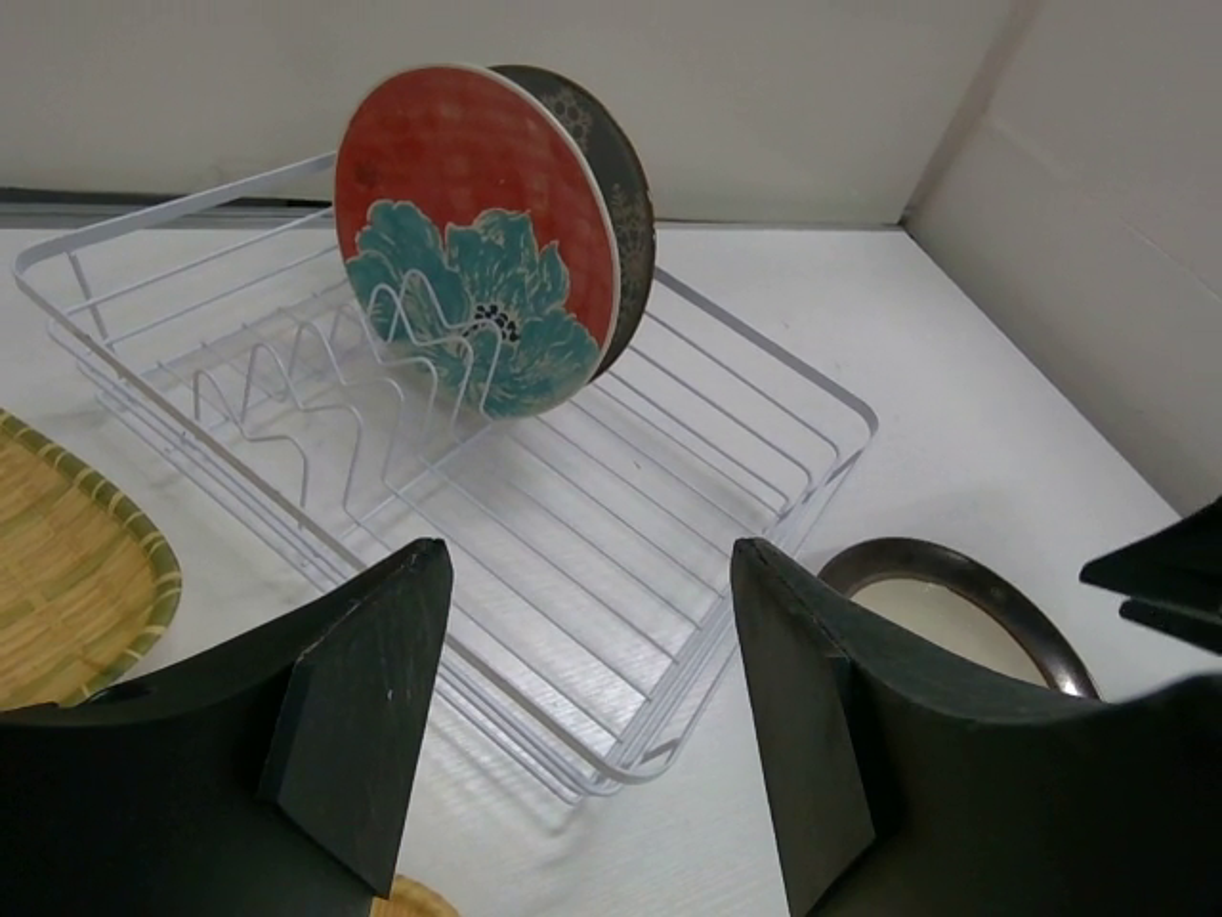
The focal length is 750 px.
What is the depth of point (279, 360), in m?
0.518
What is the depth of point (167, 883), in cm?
6.2
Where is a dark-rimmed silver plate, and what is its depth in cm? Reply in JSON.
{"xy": [967, 608], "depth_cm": 52.8}
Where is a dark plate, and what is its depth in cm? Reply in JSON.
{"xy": [617, 190], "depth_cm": 41.0}
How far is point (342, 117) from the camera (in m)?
0.610
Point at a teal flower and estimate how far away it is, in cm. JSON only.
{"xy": [476, 232], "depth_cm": 45.2}
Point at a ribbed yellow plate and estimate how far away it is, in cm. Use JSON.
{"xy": [65, 574], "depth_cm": 37.3}
